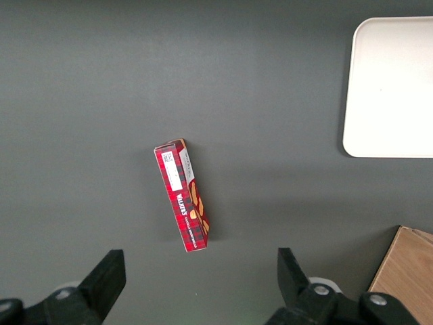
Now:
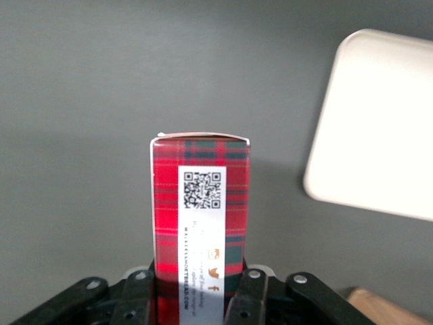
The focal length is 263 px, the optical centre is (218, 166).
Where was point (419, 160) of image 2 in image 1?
out of view
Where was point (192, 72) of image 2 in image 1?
[242, 77]
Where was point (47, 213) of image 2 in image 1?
[150, 204]
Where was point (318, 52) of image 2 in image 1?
[337, 42]
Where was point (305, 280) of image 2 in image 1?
on the gripper
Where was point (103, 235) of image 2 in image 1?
hidden
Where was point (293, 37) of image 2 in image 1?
[315, 35]
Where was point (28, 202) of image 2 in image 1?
[135, 197]
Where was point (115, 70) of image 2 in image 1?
[185, 87]
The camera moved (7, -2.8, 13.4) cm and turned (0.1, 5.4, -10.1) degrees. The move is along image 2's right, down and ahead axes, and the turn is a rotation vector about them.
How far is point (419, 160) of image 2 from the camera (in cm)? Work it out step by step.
Match in image 1: out of view, so can't triangulate
Depth ≈ 42.6 cm
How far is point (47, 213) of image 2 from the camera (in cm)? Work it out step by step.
Match in image 1: (150, 204)
Lens distortion: small
Corrected for the turn = (150, 204) rotated by (-0.1, -5.4, 10.1) degrees = (117, 191)
Parallax in x = 117 − 47 = 70 px
Pixels from centre = 117 − 218 = -101 px
Depth = (focal length × move right − pixels from centre × move ahead) / parallax = (263 × 7 − (-101) × 13.4) / 70 = (1841 − (-1353.4)) / 70 = 3194.4 / 70 = 45.6 cm
